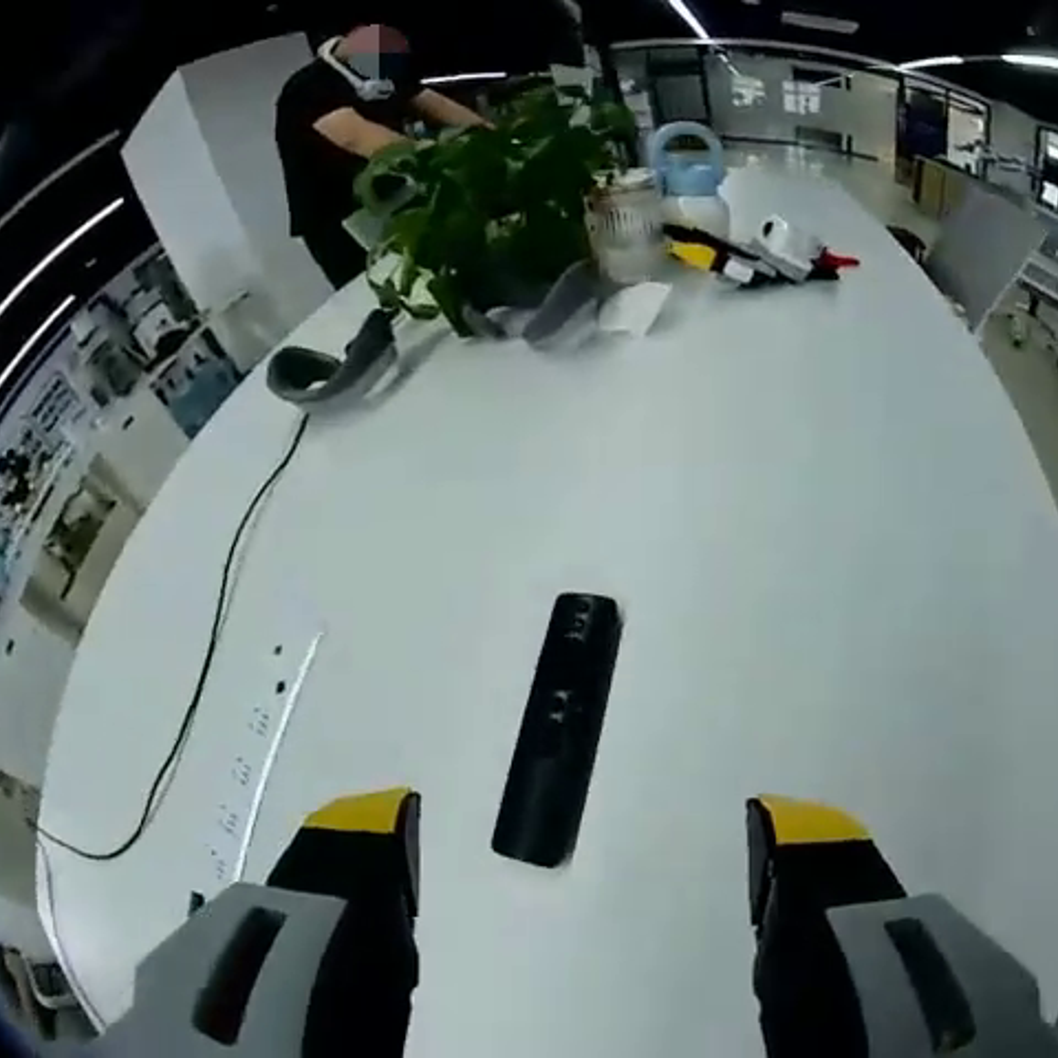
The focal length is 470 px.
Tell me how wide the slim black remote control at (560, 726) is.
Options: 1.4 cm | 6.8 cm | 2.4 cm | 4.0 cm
4.0 cm
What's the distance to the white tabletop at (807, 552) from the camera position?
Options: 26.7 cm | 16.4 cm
26.7 cm
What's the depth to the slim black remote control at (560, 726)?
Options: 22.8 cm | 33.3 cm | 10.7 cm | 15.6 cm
22.8 cm
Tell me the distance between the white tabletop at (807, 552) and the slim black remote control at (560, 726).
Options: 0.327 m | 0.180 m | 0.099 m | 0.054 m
0.180 m
